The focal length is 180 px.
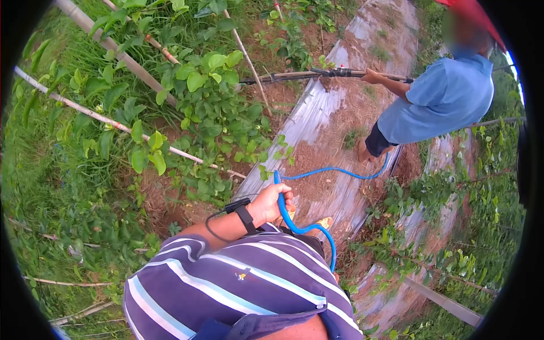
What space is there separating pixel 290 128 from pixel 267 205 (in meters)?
0.98

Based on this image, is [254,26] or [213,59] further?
[254,26]

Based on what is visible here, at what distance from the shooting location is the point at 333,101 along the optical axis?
1.37 metres

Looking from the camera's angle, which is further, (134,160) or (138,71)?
(138,71)

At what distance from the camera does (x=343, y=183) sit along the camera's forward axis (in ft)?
4.43

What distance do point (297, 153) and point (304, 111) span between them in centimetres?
34.9

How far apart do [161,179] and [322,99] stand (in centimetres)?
145.6

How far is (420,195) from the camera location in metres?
0.89

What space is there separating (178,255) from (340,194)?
4.387 feet

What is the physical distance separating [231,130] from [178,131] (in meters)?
0.53

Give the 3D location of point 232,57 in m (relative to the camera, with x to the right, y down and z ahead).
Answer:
(-0.120, -0.389, 0.546)

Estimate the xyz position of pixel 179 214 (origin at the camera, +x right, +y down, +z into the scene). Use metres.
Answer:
(-0.657, 0.388, 1.191)

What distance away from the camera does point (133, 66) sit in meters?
0.54

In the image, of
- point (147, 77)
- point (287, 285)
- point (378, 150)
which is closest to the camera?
point (287, 285)

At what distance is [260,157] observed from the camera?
1109 millimetres

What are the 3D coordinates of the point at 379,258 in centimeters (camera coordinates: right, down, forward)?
(88.8, 72.9, 99.1)

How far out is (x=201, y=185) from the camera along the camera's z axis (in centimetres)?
91.9

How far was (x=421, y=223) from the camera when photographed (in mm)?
1257

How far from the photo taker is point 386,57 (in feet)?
4.91

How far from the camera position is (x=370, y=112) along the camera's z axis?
141.8 centimetres

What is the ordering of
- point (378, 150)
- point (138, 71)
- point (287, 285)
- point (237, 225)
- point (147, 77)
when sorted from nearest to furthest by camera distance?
point (287, 285) → point (237, 225) → point (138, 71) → point (147, 77) → point (378, 150)

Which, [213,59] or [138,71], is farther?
[138,71]

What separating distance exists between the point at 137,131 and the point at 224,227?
0.45m
